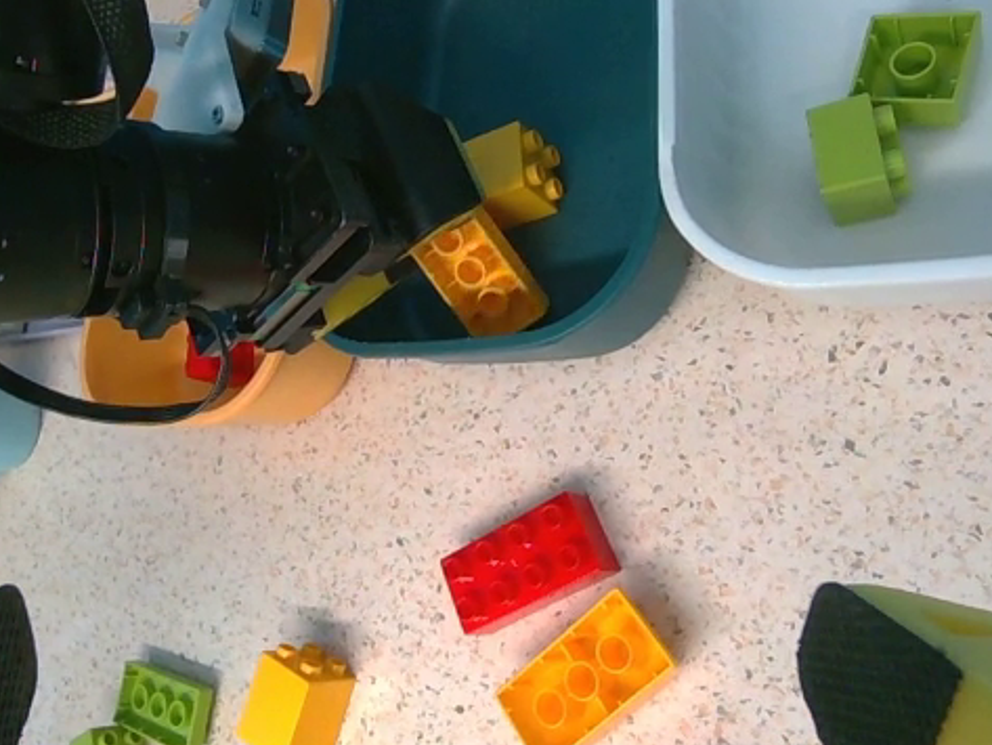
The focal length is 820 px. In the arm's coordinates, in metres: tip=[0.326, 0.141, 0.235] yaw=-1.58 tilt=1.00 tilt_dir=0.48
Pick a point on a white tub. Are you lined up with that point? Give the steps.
White tub: at (779, 64)
Where the gripper would land, going straight down: (834, 637)
Gap right in the image ~ 0.021 m (measured in the arm's xy plane; from this camera angle, the point appears left of the landing spot)
Gap up in the image ~ 0.207 m
Image right, in the arm's axes = (cos(yaw), sin(yaw)) = (cos(-1.58), sin(-1.58)) = (-0.009, -1.000)
Image up, in the arm's axes = (-sin(yaw), cos(yaw)) = (1.000, -0.009)
Move = gap right * image right + gap up * image up = 0.021 * (-0.009, -1.000) + 0.207 * (1.000, -0.009) = (0.207, -0.023) m
Goal = tip + move = (0.326, 0.141) + (0.207, -0.023) = (0.533, 0.118) m
Length of the move = sqrt(0.207**2 + (-0.023)**2) = 0.208 m
Lined up (within 0.02 m)? 0.208 >= 0.02, so no
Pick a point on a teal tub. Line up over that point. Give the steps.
Teal tub: at (567, 1)
Where the gripper would land, going straight down: (834, 637)
Gap right in the image ~ -0.063 m
Gap up in the image ~ 0.286 m
Image right, in the arm's axes = (cos(yaw), sin(yaw)) = (cos(-1.58), sin(-1.58)) = (-0.009, -1.000)
Image up, in the arm's axes = (-sin(yaw), cos(yaw)) = (1.000, -0.009)
Move = gap right * image right + gap up * image up = -0.063 * (-0.009, -1.000) + 0.286 * (1.000, -0.009) = (0.287, 0.060) m
Goal = tip + move = (0.326, 0.141) + (0.287, 0.060) = (0.613, 0.201) m
Length of the move = sqrt(0.287**2 + 0.060**2) = 0.293 m
Lined up to begin with (within 0.02 m)? 0.293 >= 0.02, so no
